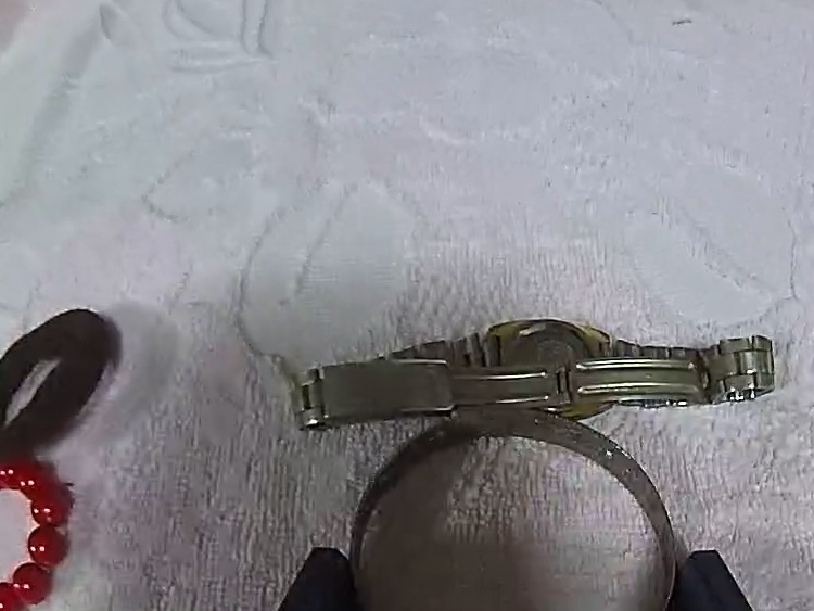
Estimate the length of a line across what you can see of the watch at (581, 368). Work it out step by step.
Physical span ~ 10.3 cm
Endpoints: (295, 380), (776, 360)
Apparent span = sqrt((776 - 295)**2 + (380 - 360)**2) = 481 px
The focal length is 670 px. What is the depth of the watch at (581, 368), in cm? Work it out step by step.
Distance from the camera = focal length * physical span / apparent span = 670 * 10.3 / 481 = 14.3 cm
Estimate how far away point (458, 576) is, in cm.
12.1
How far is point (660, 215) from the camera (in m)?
0.162
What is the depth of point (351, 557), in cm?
12.4
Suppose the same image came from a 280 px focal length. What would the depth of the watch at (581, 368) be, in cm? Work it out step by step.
Distance from the camera = focal length * physical span / apparent span = 280 * 10.3 / 481 = 6.0 cm
